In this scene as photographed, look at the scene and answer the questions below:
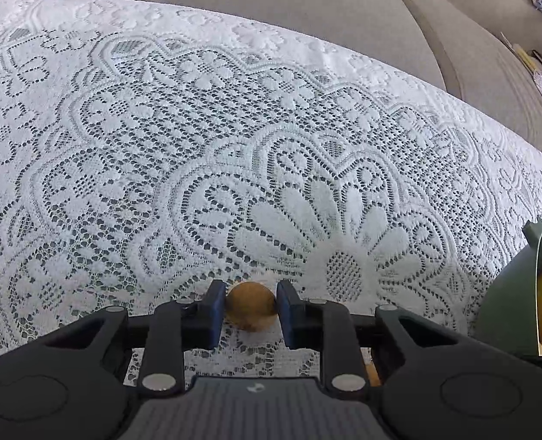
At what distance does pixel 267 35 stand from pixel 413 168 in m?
0.21

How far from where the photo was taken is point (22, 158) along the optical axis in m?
0.17

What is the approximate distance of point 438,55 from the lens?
51.3cm

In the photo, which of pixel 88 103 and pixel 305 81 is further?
pixel 305 81

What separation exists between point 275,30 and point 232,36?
0.198ft

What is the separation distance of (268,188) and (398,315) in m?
0.14

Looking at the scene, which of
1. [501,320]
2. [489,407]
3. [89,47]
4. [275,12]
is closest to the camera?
[489,407]

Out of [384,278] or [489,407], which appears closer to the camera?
[489,407]

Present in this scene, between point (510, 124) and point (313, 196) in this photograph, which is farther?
point (510, 124)

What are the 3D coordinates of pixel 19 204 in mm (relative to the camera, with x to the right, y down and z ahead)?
(-159, -9, 159)

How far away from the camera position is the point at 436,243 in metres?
0.25

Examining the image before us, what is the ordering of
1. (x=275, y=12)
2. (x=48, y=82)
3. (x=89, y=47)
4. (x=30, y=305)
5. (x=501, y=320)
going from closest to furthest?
(x=30, y=305)
(x=501, y=320)
(x=48, y=82)
(x=89, y=47)
(x=275, y=12)

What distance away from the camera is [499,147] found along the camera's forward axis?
0.39 meters

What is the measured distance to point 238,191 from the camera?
8.41 inches

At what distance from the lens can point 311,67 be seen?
0.31 m

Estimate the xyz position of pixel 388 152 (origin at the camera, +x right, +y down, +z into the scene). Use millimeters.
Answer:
(109, -62, 281)

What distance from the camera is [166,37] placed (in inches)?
10.56

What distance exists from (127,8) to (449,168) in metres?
0.40

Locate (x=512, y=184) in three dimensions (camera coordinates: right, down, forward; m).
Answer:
(0.335, -0.046, 0.352)

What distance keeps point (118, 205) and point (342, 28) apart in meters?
0.39

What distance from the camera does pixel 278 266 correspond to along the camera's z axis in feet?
0.65

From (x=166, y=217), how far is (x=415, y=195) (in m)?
0.21

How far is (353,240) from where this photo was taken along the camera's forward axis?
22.2 cm
